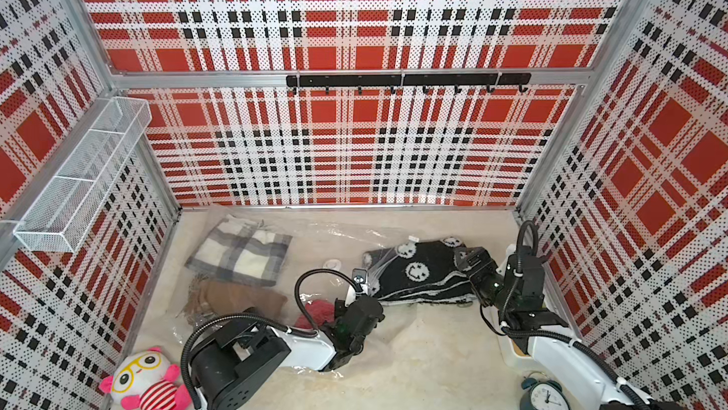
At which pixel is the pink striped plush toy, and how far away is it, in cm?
(144, 381), 79.0 cm
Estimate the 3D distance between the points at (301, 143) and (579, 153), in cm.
77.4
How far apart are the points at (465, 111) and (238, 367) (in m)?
0.888
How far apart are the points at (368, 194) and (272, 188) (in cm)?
33.1
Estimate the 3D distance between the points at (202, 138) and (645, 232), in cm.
112.7
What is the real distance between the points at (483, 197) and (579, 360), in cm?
81.8
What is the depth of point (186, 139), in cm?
107.1
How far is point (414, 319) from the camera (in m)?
0.961
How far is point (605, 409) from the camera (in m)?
0.429
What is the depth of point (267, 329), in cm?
55.2
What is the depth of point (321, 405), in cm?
84.0
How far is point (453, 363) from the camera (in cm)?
89.9
